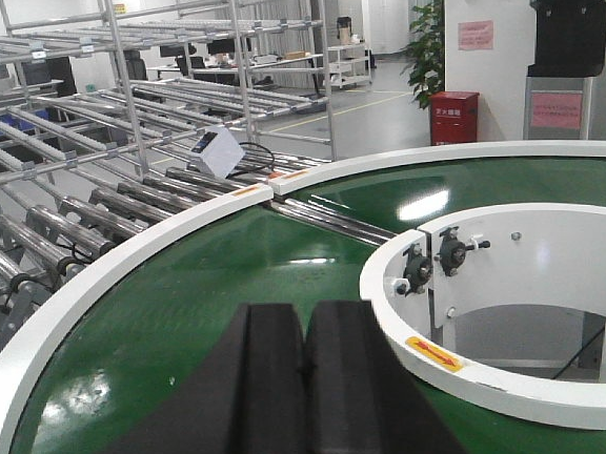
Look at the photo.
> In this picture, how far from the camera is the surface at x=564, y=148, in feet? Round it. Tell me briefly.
The depth of the surface at x=564, y=148 is 5 ft.
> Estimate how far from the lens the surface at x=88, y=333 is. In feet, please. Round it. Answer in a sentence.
The photo places the surface at x=88, y=333 at a depth of 3 ft.
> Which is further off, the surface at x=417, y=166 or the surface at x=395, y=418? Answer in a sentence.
Of the surface at x=417, y=166 and the surface at x=395, y=418, the one farther from the camera is the surface at x=417, y=166.
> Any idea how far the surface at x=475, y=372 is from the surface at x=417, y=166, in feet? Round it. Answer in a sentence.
distance from the surface at x=475, y=372 to the surface at x=417, y=166 is roughly 3 ft
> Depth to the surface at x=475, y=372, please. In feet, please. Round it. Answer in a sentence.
The surface at x=475, y=372 lies at roughly 2 ft from the camera.
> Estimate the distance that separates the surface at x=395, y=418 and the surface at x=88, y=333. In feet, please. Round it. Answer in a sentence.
The segment joining the surface at x=395, y=418 and the surface at x=88, y=333 has a length of 3 ft.
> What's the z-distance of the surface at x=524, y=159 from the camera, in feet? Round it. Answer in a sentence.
As far as I can tell, the surface at x=524, y=159 is 5 ft from the camera.
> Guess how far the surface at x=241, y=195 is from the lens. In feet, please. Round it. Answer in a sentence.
Relative to the camera, the surface at x=241, y=195 sits at a depth of 4 ft.
